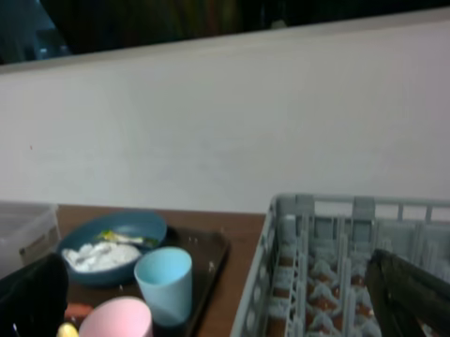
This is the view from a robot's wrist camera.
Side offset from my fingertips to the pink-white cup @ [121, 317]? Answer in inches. left: 4.2 inches
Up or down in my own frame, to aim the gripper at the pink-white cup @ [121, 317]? down
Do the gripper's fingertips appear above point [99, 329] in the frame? yes
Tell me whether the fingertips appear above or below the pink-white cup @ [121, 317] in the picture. above
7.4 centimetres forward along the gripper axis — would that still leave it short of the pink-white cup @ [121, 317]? yes
